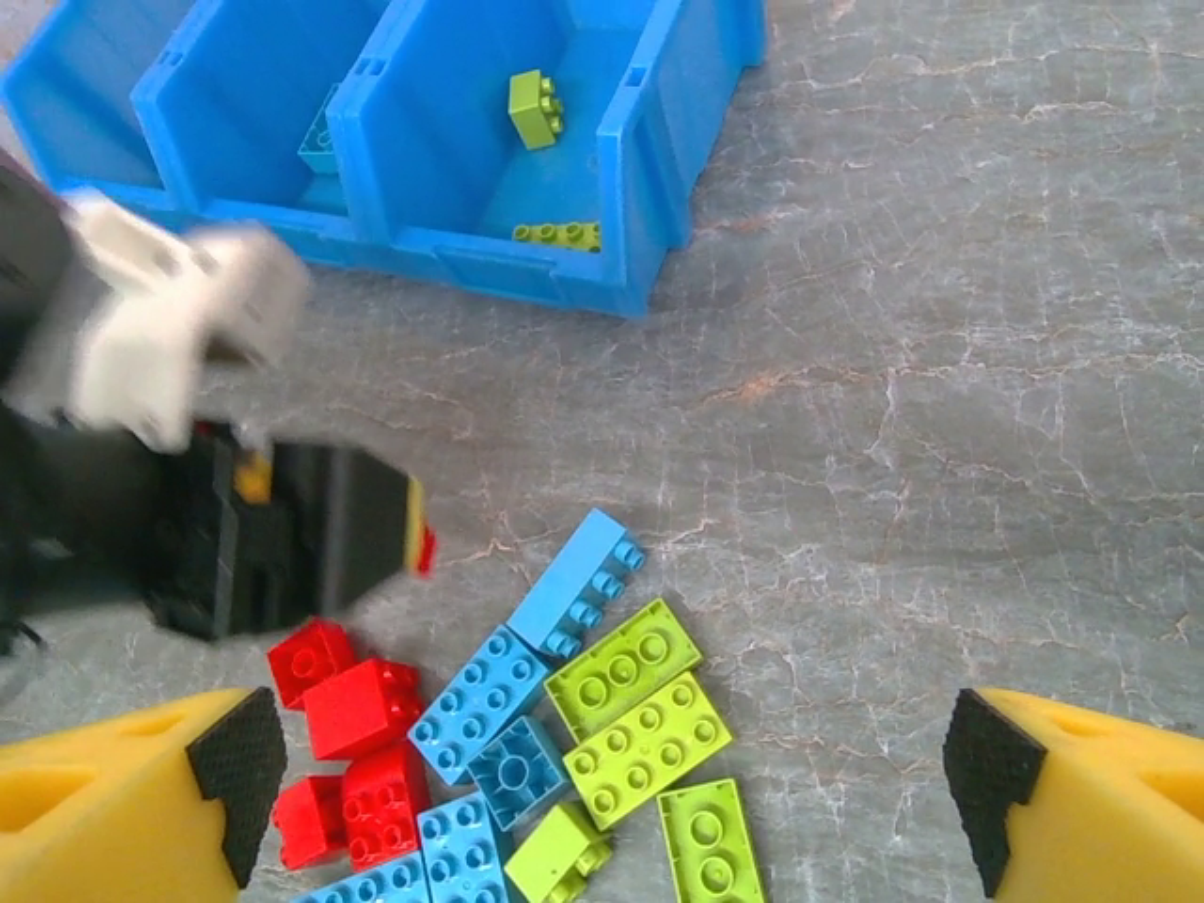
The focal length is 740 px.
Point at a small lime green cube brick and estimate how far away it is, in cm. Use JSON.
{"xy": [537, 111], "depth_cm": 43.9}
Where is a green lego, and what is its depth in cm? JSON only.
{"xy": [712, 860], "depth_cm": 28.0}
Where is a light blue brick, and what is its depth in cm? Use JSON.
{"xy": [587, 572], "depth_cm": 31.6}
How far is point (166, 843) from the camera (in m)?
0.07
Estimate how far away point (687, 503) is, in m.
0.35
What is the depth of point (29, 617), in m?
0.19
